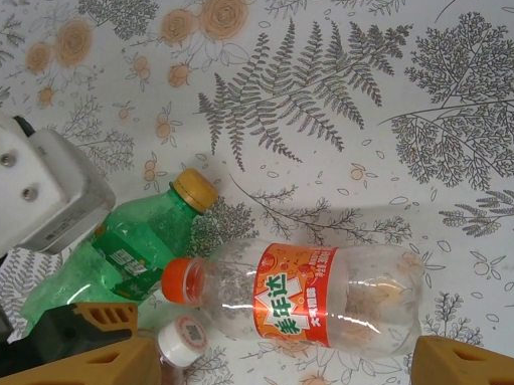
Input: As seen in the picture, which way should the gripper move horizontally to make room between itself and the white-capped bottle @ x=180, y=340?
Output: Right
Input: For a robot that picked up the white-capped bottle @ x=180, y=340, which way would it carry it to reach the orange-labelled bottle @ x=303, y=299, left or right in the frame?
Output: Right
